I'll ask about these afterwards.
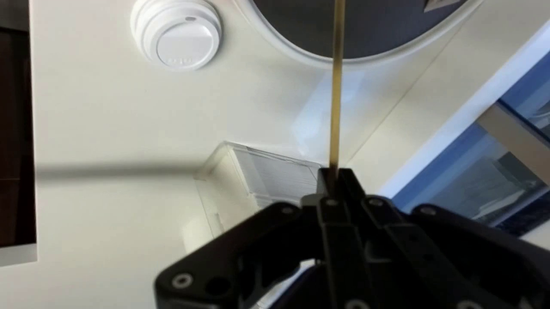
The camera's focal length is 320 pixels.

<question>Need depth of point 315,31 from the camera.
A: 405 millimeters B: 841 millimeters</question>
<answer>A: 405 millimeters</answer>
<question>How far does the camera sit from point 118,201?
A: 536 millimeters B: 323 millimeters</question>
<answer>A: 536 millimeters</answer>
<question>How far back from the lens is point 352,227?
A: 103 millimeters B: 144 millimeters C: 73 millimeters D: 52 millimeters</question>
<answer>A: 103 millimeters</answer>
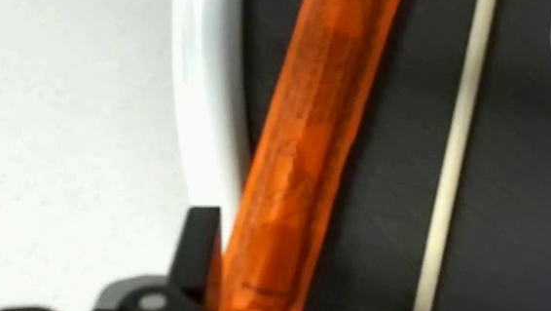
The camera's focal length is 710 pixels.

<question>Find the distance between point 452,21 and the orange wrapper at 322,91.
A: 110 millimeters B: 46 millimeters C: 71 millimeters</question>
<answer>B: 46 millimeters</answer>
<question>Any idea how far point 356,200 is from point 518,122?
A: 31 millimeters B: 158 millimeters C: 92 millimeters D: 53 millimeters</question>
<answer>D: 53 millimeters</answer>
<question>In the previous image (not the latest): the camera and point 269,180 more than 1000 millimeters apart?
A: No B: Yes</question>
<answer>A: No</answer>
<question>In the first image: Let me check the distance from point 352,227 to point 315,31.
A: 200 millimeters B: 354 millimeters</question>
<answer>B: 354 millimeters</answer>
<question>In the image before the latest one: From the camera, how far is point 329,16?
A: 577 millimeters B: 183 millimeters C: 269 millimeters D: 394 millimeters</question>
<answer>D: 394 millimeters</answer>
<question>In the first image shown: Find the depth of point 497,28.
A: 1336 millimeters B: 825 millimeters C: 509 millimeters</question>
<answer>C: 509 millimeters</answer>
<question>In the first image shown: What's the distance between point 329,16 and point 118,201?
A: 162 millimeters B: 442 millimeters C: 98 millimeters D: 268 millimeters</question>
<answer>B: 442 millimeters</answer>
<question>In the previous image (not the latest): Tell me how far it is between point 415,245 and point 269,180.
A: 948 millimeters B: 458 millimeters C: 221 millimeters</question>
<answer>B: 458 millimeters</answer>
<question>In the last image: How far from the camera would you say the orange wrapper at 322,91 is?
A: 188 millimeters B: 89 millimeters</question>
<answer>A: 188 millimeters</answer>
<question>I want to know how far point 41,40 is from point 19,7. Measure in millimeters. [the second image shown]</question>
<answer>11 millimeters.</answer>
